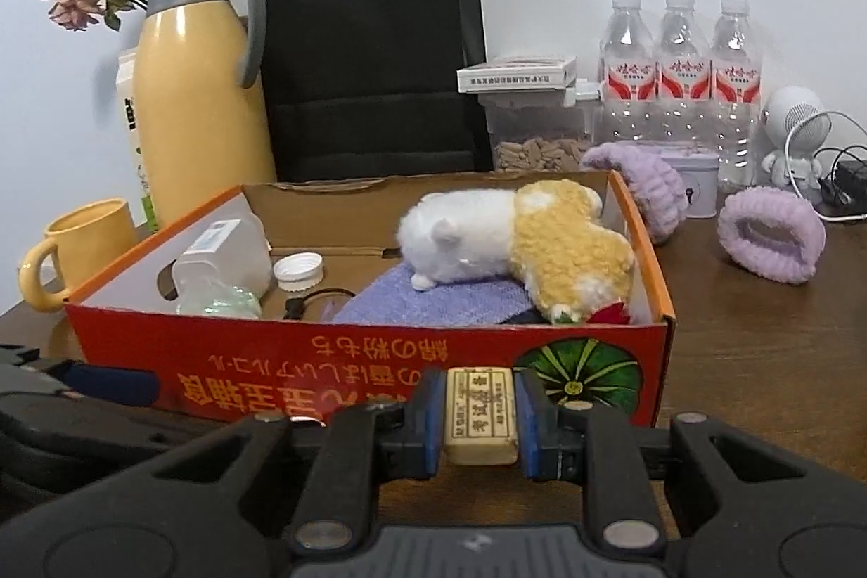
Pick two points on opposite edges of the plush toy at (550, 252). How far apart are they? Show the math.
Real size: about 12.1 cm
Endpoints: (413, 268), (628, 243)
Size in pixels = sqrt((628 - 413)^2 + (268 - 243)^2) = 216 px
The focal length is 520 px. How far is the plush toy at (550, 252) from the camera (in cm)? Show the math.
Depth = focal length * real size / size in pixels = 520 * 12.1 / 216 = 29.1 cm
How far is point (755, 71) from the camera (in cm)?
49.8
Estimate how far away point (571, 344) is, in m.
0.198
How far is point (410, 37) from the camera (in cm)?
49.7
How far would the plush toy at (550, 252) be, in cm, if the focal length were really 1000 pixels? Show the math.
Depth = focal length * real size / size in pixels = 1000 * 12.1 / 216 = 56.0 cm
